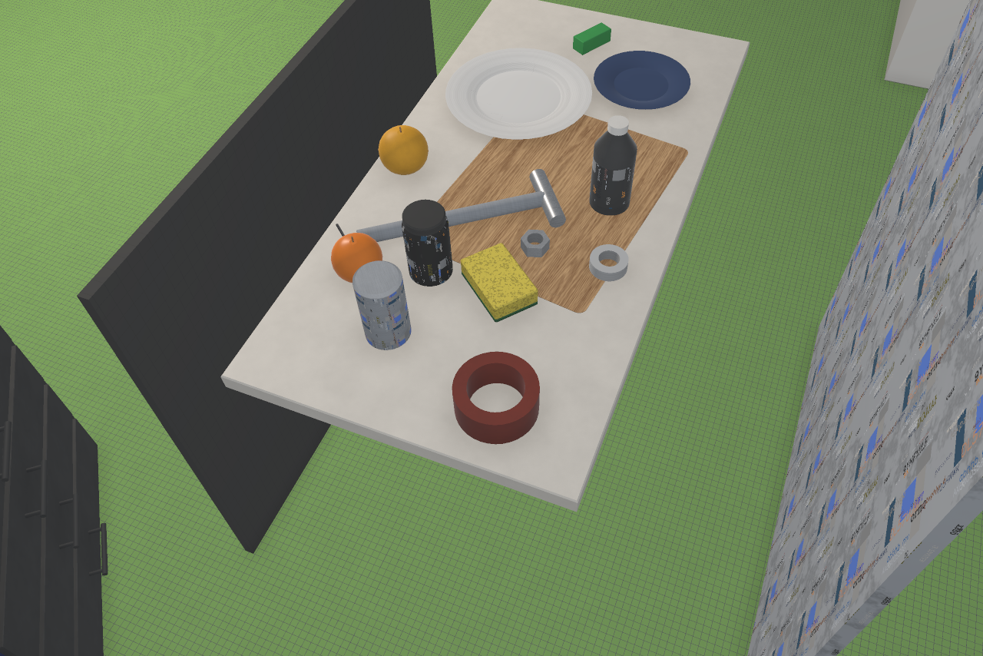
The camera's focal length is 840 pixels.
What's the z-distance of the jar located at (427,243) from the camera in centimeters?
117 centimeters
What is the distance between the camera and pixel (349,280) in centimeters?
123 centimeters
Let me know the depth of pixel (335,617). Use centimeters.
170 centimeters
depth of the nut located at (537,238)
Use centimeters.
129 centimeters
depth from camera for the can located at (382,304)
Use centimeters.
109 centimeters
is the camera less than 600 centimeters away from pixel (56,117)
yes
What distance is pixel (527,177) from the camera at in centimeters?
138 centimeters
